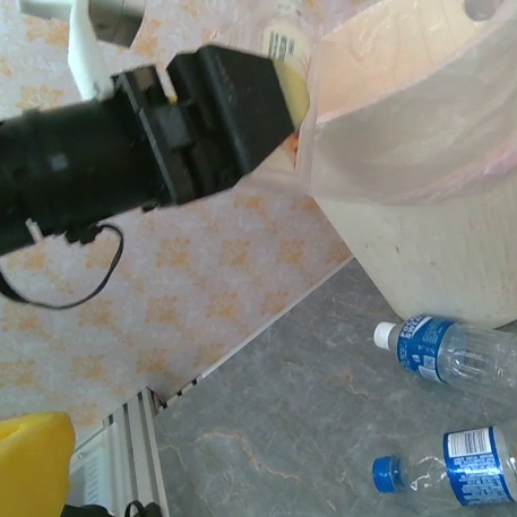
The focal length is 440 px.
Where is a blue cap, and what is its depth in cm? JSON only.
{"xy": [386, 468], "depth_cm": 39.2}
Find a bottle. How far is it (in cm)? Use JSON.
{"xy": [487, 362], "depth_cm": 40.1}
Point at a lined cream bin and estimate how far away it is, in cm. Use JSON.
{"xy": [476, 257], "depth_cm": 40.4}
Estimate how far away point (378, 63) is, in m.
0.522
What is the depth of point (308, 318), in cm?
64.2
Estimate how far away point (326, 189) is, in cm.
38.2
